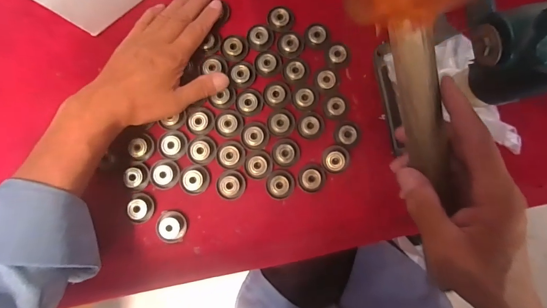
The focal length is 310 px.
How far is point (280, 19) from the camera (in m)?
0.368
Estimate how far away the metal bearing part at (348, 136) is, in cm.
36.4
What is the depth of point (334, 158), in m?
0.356
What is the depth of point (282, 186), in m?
0.354
